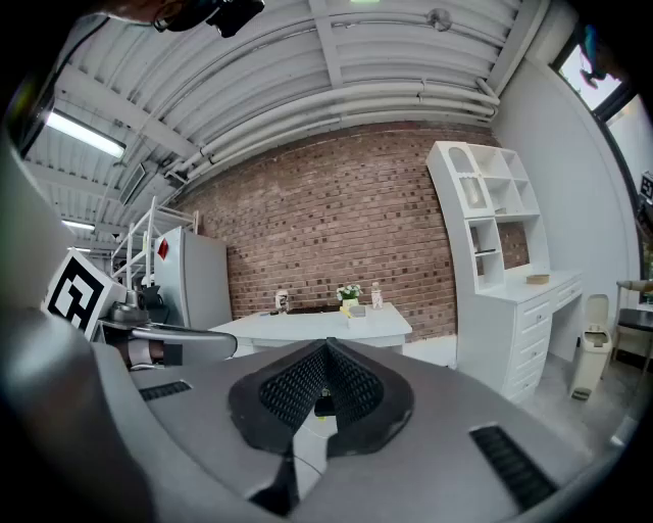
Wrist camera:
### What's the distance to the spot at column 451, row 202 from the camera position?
Approx. 2.9 ft.

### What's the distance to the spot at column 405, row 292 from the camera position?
Approx. 3.7 ft.

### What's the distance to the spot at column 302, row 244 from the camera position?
Approx. 4.3 ft.

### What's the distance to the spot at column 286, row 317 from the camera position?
Approx. 3.6 ft.

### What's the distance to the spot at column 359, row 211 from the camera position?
Approx. 4.1 ft.

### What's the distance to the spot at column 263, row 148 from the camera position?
Approx. 4.8 ft.

